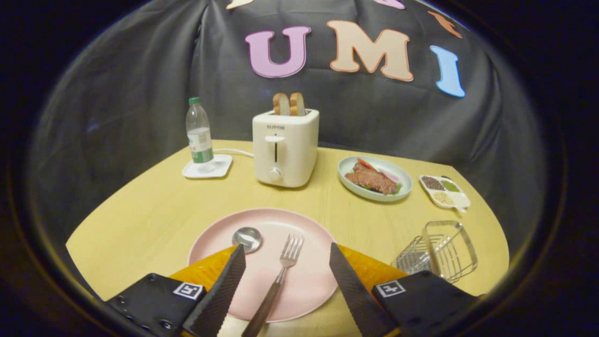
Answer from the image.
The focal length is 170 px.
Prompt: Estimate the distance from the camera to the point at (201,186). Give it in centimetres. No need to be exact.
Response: 39

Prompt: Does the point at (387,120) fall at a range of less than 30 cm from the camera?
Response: No

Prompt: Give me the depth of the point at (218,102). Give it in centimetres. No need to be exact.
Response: 75

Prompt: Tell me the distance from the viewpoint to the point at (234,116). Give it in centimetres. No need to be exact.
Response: 78

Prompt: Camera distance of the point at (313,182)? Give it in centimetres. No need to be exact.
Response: 43

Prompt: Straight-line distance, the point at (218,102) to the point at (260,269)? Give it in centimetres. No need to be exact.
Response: 85

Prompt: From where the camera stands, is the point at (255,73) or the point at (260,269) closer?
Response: point at (260,269)

